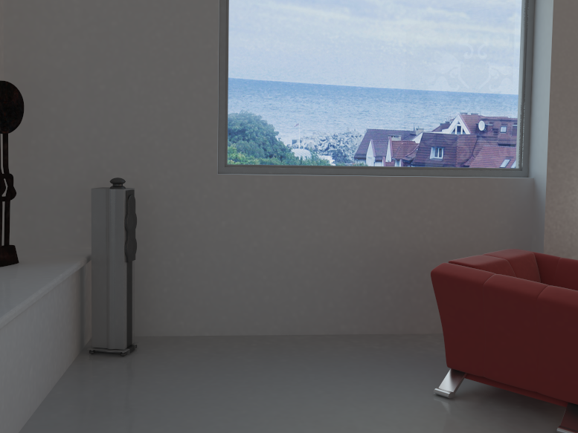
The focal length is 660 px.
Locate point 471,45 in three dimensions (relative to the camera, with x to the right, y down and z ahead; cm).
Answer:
(140, -131, 499)

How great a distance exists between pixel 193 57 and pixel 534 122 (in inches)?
103

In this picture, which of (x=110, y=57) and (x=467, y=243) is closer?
(x=110, y=57)

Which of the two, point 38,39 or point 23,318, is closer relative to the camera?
point 23,318

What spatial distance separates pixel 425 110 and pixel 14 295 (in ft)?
10.5

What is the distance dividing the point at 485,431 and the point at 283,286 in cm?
199

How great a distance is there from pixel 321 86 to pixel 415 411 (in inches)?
97.8

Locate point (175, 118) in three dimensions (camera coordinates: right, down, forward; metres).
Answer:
(-0.82, -0.71, 4.75)

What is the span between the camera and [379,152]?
198 inches

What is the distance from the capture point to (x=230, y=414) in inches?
138

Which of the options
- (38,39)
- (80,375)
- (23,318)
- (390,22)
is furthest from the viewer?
(390,22)

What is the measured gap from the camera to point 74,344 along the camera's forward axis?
170 inches

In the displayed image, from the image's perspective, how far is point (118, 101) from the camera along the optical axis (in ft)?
15.4

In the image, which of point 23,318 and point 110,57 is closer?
point 23,318

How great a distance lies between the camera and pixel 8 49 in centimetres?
461

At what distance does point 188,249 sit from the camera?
15.9 feet

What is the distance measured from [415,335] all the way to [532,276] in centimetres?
113

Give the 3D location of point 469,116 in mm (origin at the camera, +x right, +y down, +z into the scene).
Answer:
(1388, -769, 5050)

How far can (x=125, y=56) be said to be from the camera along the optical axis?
4.68 meters

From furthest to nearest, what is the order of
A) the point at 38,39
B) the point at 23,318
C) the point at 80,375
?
the point at 38,39
the point at 80,375
the point at 23,318

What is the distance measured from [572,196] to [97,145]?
11.4 feet

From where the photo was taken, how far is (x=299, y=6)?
486 cm

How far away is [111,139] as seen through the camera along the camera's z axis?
15.5ft
